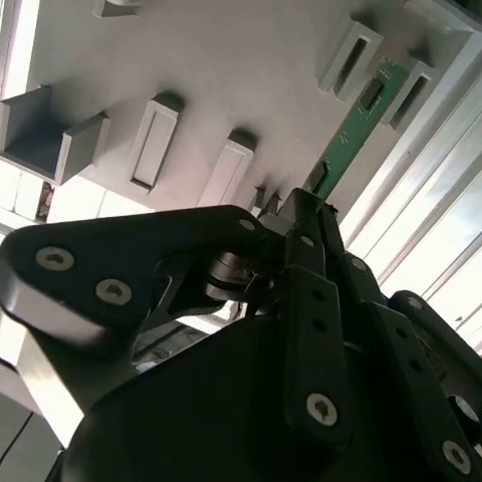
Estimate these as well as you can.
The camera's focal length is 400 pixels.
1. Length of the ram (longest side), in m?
0.060
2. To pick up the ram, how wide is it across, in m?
0.012
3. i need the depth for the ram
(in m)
0.162
